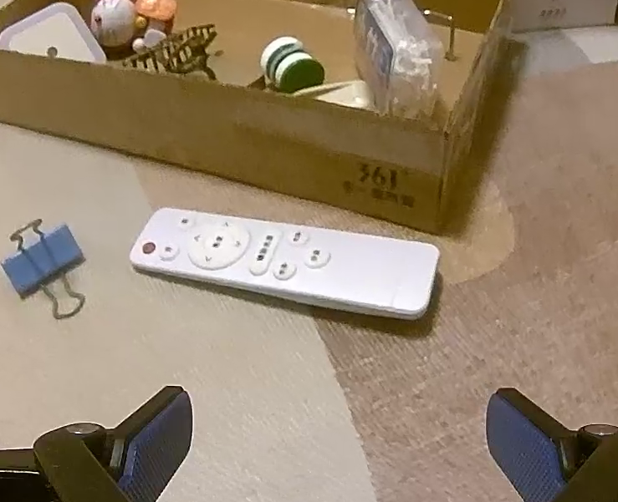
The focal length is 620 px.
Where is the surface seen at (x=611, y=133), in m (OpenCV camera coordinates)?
(0.190, -0.075, 0.357)

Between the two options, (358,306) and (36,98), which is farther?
(36,98)

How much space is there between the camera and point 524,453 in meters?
0.10

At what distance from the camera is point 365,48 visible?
0.37m

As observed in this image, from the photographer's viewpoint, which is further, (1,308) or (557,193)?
(557,193)

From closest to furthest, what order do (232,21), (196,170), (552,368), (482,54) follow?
(552,368)
(482,54)
(196,170)
(232,21)

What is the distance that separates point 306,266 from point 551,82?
0.24 m

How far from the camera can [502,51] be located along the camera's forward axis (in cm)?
40.1

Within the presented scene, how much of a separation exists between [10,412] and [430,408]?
0.609 feet

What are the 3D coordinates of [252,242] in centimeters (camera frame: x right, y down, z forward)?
(-2.6, -0.4, 29.5)

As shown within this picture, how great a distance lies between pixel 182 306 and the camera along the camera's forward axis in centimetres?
29.0

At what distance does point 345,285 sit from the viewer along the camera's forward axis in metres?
0.27

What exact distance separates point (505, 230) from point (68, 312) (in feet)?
0.73

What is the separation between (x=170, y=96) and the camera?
31.2 centimetres

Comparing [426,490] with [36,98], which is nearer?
[426,490]

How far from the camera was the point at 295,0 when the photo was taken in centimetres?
48.2

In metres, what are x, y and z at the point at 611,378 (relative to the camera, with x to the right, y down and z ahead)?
(0.131, 0.056, 0.246)

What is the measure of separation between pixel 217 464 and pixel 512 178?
0.716 ft

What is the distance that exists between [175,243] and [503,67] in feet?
0.85

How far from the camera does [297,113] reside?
0.942 feet

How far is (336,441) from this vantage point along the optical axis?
9.49 inches

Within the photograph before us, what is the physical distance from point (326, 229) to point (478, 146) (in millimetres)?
120

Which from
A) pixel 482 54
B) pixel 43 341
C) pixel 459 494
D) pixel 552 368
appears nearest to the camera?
pixel 459 494
